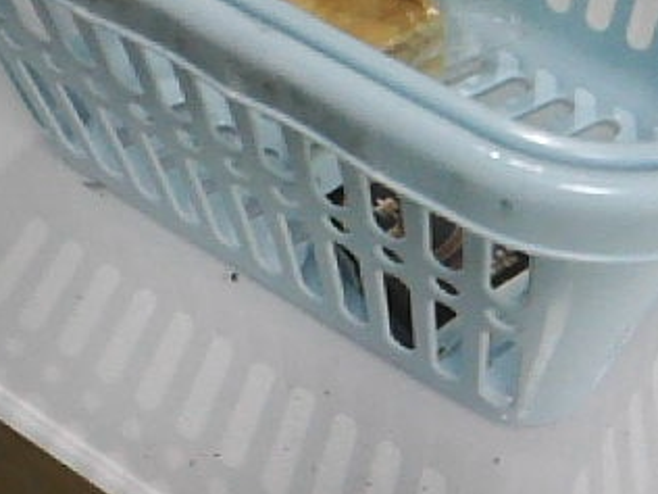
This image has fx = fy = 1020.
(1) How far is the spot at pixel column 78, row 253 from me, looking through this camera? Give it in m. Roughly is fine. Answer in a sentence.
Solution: The photo places the spot at pixel column 78, row 253 at a depth of 0.42 metres.
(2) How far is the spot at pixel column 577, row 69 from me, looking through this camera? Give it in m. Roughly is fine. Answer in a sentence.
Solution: The photo places the spot at pixel column 577, row 69 at a depth of 0.44 metres.
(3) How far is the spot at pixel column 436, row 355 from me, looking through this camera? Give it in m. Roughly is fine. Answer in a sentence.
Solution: The photo places the spot at pixel column 436, row 355 at a depth of 0.34 metres.
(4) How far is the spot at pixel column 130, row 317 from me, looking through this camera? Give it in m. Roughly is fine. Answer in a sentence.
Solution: The photo places the spot at pixel column 130, row 317 at a depth of 0.40 metres.
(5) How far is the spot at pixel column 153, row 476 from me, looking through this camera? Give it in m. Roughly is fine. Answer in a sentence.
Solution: The photo places the spot at pixel column 153, row 476 at a depth of 0.36 metres.
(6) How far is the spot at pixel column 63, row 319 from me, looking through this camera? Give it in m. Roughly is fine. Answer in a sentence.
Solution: The photo places the spot at pixel column 63, row 319 at a depth of 0.40 metres.
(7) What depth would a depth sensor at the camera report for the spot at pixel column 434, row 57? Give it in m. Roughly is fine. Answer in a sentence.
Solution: The spot at pixel column 434, row 57 sits 0.42 metres from the camera.
